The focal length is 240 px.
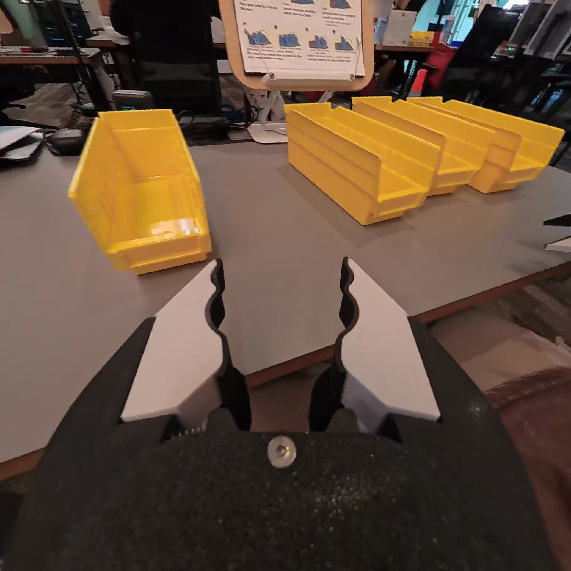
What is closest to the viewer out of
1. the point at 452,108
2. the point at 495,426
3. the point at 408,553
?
the point at 408,553

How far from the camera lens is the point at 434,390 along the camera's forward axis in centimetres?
6.6

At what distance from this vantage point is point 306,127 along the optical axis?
406mm

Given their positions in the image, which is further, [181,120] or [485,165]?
[181,120]

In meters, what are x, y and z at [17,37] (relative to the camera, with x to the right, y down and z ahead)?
(-2.305, -2.129, 2.060)

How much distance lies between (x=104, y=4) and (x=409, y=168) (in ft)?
14.616

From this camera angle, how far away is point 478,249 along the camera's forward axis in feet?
1.113

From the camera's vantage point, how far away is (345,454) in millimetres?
49

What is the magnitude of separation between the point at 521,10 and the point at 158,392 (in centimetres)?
398.6

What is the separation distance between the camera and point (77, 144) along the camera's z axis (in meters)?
0.492

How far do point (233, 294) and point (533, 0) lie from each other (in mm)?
3930

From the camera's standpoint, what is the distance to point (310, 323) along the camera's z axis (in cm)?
24.3

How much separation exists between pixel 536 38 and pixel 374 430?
2270 mm

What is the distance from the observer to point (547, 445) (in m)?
0.209

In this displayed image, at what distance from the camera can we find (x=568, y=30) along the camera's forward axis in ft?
3.842

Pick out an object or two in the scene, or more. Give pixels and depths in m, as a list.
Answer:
- instruction board (298,43): 0.498 m
- grey table (278,247): 0.324 m

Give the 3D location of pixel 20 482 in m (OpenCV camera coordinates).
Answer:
(-0.331, 0.246, 0.299)

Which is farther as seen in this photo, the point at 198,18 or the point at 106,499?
the point at 198,18
